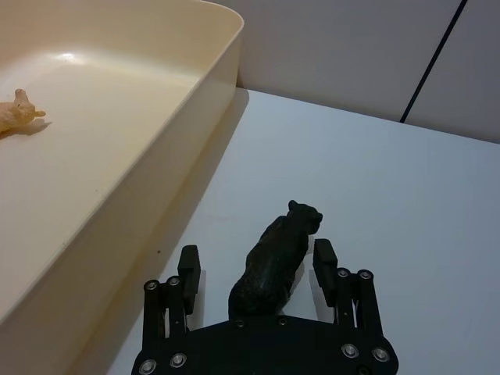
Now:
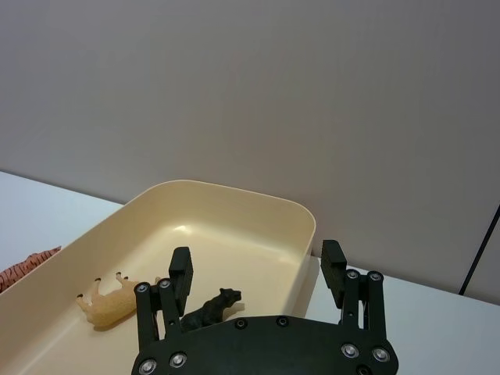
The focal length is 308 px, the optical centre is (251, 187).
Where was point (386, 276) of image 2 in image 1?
[325, 107]
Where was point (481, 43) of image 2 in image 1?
out of view
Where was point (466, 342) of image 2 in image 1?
[403, 161]
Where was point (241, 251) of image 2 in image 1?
[152, 82]
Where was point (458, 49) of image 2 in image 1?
out of view
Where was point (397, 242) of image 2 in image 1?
[341, 60]
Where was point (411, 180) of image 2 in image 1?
out of view
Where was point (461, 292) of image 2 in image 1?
[403, 118]
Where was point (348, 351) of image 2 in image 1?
on the gripper
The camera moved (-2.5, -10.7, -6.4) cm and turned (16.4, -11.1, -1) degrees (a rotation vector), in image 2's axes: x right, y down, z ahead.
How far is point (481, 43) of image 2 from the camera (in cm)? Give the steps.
Match in image 1: out of view, so can't triangulate
Estimated depth ≈ 26.1 cm
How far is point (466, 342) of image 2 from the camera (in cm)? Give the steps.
Match in image 1: (403, 161)
Lens distortion: small
Without the rotation = (403, 161) rotated by (-16.4, 11.1, 1) degrees = (490, 256)
Parallax in y = 256 − 342 = -86 px
Pixels from centre = 256 − 187 = 69 px
Depth = (focal length × move down − pixels from centre × move ahead) / parallax = (308 × (-10.7) − 69 × (-6.4)) / (-86) = (-3295.6 − (-441.6)) / (-86) = -2854 / (-86) = 33.2 cm
